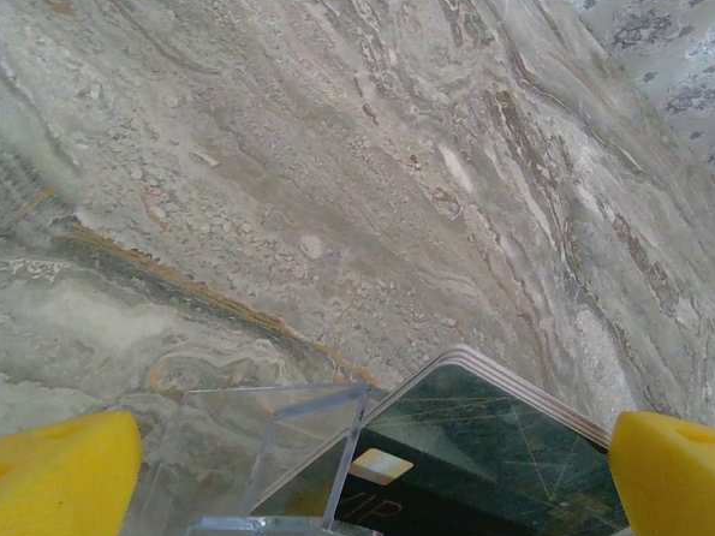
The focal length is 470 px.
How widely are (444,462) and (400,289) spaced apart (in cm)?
14.2

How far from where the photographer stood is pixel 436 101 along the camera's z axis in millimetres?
273

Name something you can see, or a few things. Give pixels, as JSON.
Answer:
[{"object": "clear plastic stand", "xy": [296, 434]}]

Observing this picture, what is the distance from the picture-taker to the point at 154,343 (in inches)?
6.08

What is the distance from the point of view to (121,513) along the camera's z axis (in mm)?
90

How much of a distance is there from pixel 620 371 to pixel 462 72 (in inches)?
9.38

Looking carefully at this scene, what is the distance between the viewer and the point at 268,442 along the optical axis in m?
0.169

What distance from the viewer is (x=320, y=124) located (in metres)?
0.216

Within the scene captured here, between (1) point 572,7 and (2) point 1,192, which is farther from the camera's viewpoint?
(1) point 572,7

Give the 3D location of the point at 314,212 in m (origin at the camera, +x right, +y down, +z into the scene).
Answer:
(-0.019, -0.024, 0.204)

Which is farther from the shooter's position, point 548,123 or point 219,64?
point 548,123

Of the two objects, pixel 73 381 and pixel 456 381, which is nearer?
pixel 456 381

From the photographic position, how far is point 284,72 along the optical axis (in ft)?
0.689

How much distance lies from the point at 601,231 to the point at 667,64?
0.237 meters

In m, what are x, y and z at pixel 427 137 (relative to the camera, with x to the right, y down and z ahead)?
(0.039, -0.072, 0.260)

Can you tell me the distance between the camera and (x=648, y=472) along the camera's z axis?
8.1 centimetres

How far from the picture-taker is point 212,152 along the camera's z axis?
18.1cm

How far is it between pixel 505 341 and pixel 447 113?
13.7cm
